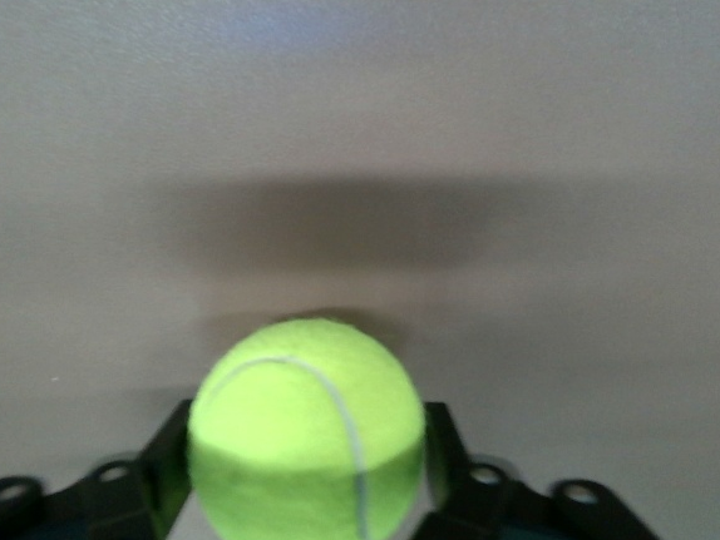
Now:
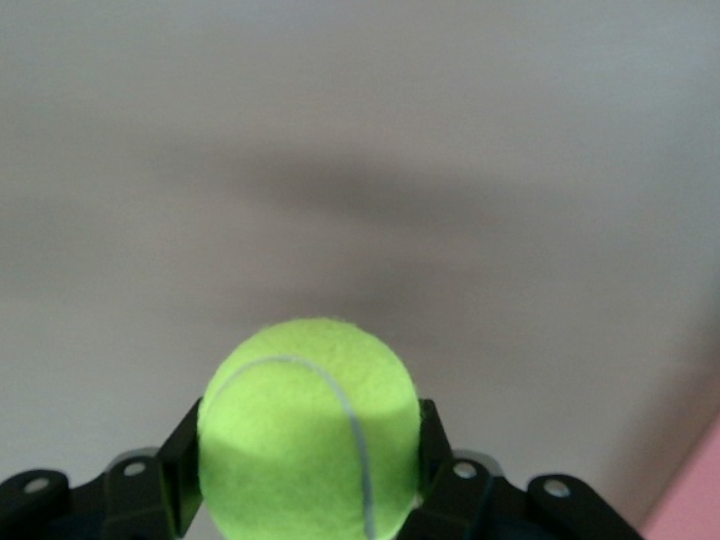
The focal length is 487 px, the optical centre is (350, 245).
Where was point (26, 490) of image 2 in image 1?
on the gripper
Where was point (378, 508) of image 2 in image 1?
moved
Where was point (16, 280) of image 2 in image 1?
[265, 257]
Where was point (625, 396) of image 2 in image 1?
out of view
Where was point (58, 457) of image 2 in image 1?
out of view
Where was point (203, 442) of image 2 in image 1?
on the gripper
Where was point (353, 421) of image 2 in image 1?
moved
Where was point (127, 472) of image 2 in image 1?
on the gripper
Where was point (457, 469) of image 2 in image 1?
on the gripper
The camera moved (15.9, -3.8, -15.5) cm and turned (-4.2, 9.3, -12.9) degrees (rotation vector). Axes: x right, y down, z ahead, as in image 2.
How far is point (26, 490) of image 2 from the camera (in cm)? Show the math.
In image 1: it moves with the camera, so can't triangulate
Depth ~ 10.2 cm
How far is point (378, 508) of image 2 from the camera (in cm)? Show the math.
In image 1: it moved, so can't triangulate
Depth ~ 11.3 cm
